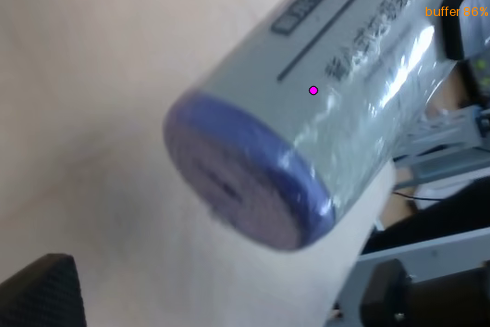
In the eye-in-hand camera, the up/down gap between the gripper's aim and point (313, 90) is 2 centimeters up.
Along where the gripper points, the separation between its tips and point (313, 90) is 7 centimeters.
